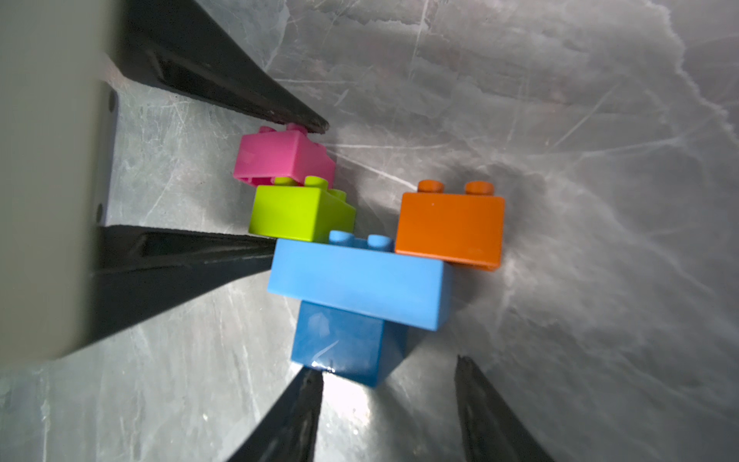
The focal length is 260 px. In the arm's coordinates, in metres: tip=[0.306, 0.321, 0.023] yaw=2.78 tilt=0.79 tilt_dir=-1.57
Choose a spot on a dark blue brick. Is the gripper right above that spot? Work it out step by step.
Dark blue brick: at (339, 344)
Going straight down, the gripper lands at: (383, 372)
Offset right in the image ~ -0.006 m
Offset up in the image ~ 0.011 m
Image right, in the arm's axes = (cos(yaw), sin(yaw)) = (cos(2.78), sin(2.78)) = (-0.935, 0.354)
Image up, in the arm's axes = (-sin(yaw), cos(yaw)) = (-0.354, -0.935)
Move = offset right * image right + offset up * image up = -0.006 * (-0.935, 0.354) + 0.011 * (-0.354, -0.935) = (0.002, -0.012) m
New position = tip + move = (0.306, 0.321) + (0.002, -0.012) = (0.308, 0.309) m
Distance to move = sqrt(0.002**2 + (-0.012)**2) = 0.012 m
Lined up (within 0.02 m)? 0.012 < 0.02, so yes
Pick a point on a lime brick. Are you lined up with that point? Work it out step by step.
Lime brick: at (300, 212)
Going straight down, the gripper lands at: (383, 372)
Offset right in the image ~ -0.024 m
Offset up in the image ~ 0.052 m
Image right, in the arm's axes = (cos(yaw), sin(yaw)) = (cos(2.78), sin(2.78)) = (-0.935, 0.354)
Image up, in the arm's axes = (-sin(yaw), cos(yaw)) = (-0.354, -0.935)
Move = offset right * image right + offset up * image up = -0.024 * (-0.935, 0.354) + 0.052 * (-0.354, -0.935) = (0.004, -0.057) m
New position = tip + move = (0.306, 0.321) + (0.004, -0.057) = (0.310, 0.264) m
Distance to move = sqrt(0.004**2 + (-0.057)**2) = 0.057 m
Lined up (within 0.02 m)? 0.057 >= 0.02, so no
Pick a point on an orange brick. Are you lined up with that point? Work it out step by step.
Orange brick: at (450, 223)
Going straight down, the gripper lands at: (383, 372)
Offset right in the image ~ 0.028 m
Offset up in the image ~ 0.045 m
Image right, in the arm's axes = (cos(yaw), sin(yaw)) = (cos(2.78), sin(2.78)) = (-0.935, 0.354)
Image up, in the arm's axes = (-sin(yaw), cos(yaw)) = (-0.354, -0.935)
Move = offset right * image right + offset up * image up = 0.028 * (-0.935, 0.354) + 0.045 * (-0.354, -0.935) = (-0.042, -0.032) m
New position = tip + move = (0.306, 0.321) + (-0.042, -0.032) = (0.264, 0.289) m
Distance to move = sqrt((-0.042)**2 + (-0.032)**2) = 0.053 m
Lined up (within 0.02 m)? 0.053 >= 0.02, so no
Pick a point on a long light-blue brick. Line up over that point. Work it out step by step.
Long light-blue brick: at (360, 288)
Going straight down, the gripper lands at: (383, 372)
Offset right in the image ~ 0.001 m
Offset up in the image ~ 0.027 m
Image right, in the arm's axes = (cos(yaw), sin(yaw)) = (cos(2.78), sin(2.78)) = (-0.935, 0.354)
Image up, in the arm's axes = (-sin(yaw), cos(yaw)) = (-0.354, -0.935)
Move = offset right * image right + offset up * image up = 0.001 * (-0.935, 0.354) + 0.027 * (-0.354, -0.935) = (-0.010, -0.025) m
New position = tip + move = (0.306, 0.321) + (-0.010, -0.025) = (0.296, 0.296) m
Distance to move = sqrt((-0.010)**2 + (-0.025)**2) = 0.027 m
Lined up before the move (within 0.02 m)? 0.027 >= 0.02, so no
